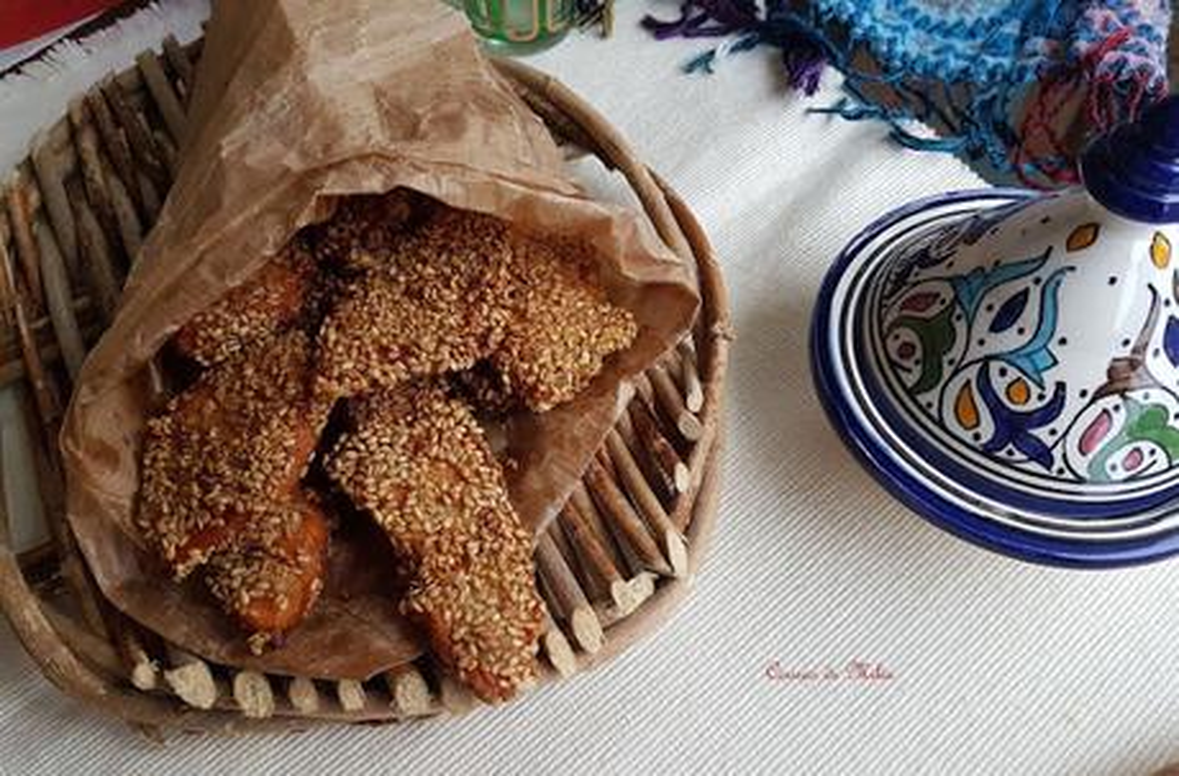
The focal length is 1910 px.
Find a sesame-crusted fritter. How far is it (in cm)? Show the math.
Location: (475, 313)
Endpoints: (326, 321), (626, 311)
Apparent size = sqrt((626 - 326)^2 + (321 - 311)^2) = 300 px
Real size: about 9.0 cm
Distance from the camera = focal length * real size / apparent size = 1910 * 9.0 / 300 = 57.3 cm
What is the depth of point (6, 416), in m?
0.61
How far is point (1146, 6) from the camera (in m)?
0.77
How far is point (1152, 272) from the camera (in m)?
0.56
